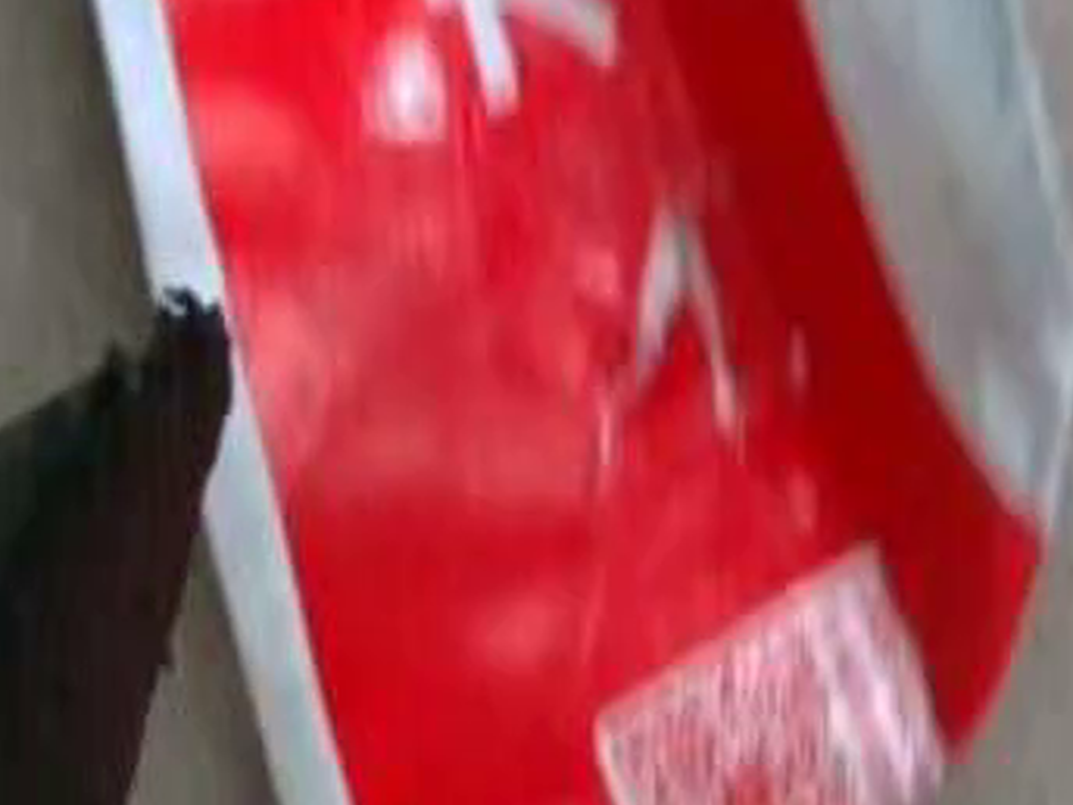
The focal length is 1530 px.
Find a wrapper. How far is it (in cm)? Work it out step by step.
Position in the image: (541, 204)
Opposite edges: (139, 226), (1023, 33)
Apparent size = √((1023 - 139)² + (226 - 33)²) = 905 px
Physical size ≈ 9.6 cm
Distance = focal length · physical size / apparent size = 1530 · 9.6 / 905 = 16.2 cm
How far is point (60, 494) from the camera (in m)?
0.100
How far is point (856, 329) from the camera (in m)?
0.168
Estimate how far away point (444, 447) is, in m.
0.174
